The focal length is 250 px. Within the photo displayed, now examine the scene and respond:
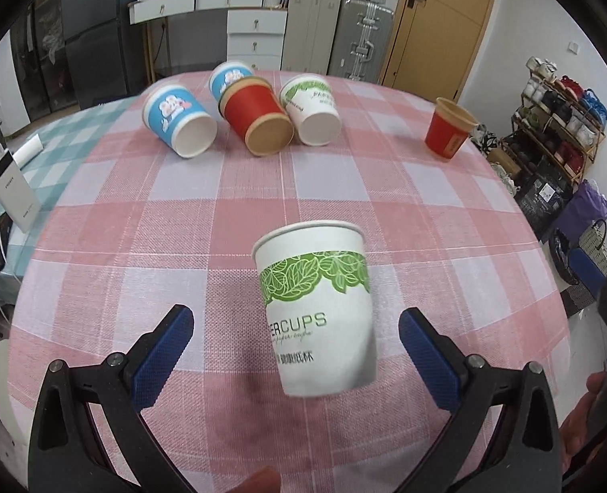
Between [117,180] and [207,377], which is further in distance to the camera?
[117,180]

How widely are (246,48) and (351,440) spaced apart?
1.750m

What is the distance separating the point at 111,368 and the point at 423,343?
0.120m

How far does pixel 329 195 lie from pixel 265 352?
0.526 feet

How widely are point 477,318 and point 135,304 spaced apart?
0.300 m

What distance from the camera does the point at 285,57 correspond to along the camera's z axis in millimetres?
1230

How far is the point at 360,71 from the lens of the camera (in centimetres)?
130.8

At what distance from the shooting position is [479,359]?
0.066m

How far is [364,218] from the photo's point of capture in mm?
235

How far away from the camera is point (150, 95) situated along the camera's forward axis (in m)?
0.210

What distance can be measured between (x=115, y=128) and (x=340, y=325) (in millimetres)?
420

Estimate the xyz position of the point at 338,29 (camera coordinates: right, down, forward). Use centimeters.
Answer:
(23.1, -134.1, 106.9)

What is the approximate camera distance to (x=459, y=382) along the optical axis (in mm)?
61

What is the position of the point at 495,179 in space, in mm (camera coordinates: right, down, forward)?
(373, -124, 354)

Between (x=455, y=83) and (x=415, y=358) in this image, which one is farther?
(x=455, y=83)

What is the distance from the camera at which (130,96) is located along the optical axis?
47.35 inches

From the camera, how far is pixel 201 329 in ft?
0.506

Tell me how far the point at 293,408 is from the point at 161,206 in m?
0.206

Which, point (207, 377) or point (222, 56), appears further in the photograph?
point (222, 56)

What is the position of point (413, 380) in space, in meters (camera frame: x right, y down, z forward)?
(0.083, 0.102, 0.153)

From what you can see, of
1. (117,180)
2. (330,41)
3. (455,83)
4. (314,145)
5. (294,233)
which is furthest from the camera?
(455,83)

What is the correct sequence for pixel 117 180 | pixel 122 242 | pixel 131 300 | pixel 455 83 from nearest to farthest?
pixel 131 300 < pixel 122 242 < pixel 117 180 < pixel 455 83

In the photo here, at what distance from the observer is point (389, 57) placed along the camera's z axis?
1645mm
